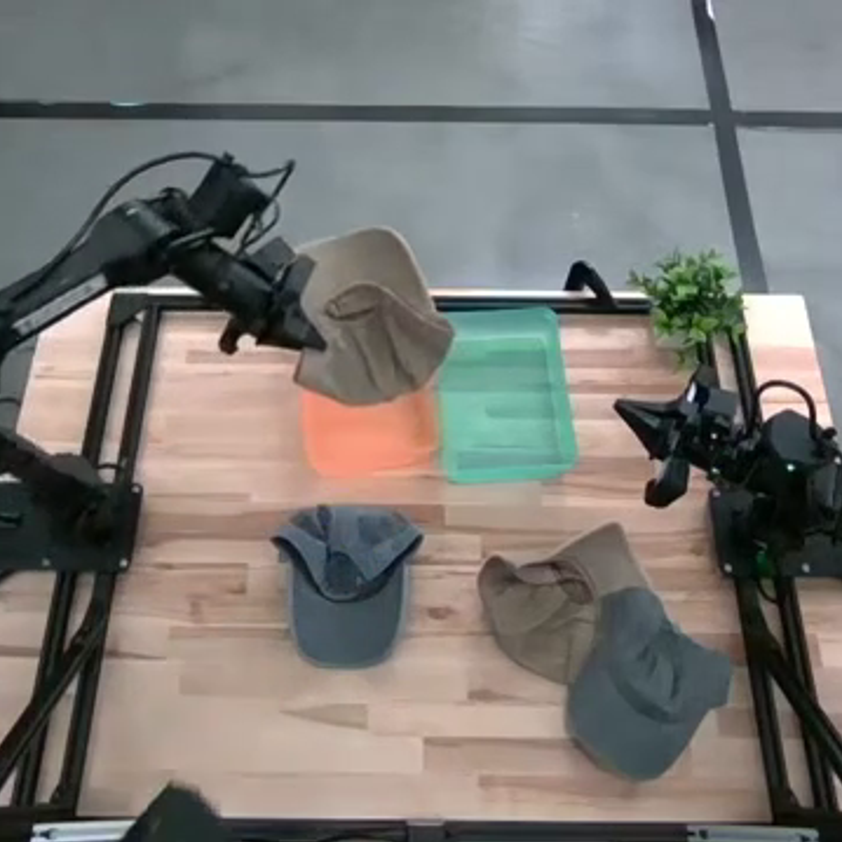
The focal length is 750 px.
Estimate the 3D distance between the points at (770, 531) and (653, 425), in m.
0.21
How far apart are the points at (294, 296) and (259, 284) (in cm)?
7.3
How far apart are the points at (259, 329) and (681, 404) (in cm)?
50.3
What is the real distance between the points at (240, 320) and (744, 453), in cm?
59.6
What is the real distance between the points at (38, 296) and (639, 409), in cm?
66.2
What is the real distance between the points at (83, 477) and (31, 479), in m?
0.07
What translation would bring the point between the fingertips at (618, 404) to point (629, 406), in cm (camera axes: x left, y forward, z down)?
-1.1, -1.0, 0.3
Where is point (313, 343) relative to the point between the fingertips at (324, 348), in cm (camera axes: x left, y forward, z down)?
1.2, -1.9, -0.4
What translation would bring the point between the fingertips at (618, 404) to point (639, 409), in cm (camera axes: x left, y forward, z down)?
-2.4, -0.7, 0.6
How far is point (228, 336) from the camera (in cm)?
87.9
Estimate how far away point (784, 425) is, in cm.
79.5
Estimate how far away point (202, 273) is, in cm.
79.8
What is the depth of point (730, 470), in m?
0.87
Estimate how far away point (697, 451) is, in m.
0.87
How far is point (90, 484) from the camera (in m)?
0.91
